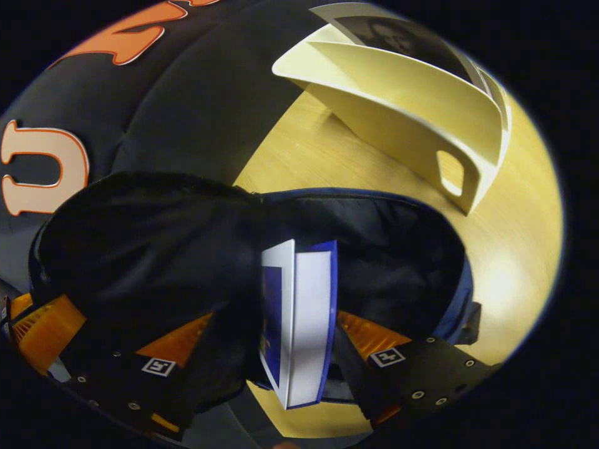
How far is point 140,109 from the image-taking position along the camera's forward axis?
0.713 feet

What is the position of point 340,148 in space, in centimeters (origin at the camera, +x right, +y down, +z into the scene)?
(7.8, -15.2, 33.1)

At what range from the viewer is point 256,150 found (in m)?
0.474

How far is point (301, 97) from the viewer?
420 millimetres

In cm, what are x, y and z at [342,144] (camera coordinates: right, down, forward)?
(8.3, -16.0, 32.8)

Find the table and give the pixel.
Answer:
(510, 262)

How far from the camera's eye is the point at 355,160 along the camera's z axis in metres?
0.309

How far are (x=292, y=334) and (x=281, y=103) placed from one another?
50.7 cm

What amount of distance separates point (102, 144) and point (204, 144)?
228mm

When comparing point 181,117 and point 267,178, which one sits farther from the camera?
point 267,178

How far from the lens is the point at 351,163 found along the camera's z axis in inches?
12.28

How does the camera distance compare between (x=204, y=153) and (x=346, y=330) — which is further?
(x=204, y=153)

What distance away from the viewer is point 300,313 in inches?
3.55

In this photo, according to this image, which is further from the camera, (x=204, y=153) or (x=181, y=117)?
(x=204, y=153)

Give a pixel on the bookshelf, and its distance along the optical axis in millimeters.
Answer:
(410, 118), 114 millimeters

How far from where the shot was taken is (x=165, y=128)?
0.286 meters

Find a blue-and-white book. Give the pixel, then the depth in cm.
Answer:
(301,324), 8.9 cm

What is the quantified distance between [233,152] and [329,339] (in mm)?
467

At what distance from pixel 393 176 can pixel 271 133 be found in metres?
0.331

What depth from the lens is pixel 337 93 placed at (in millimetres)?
153
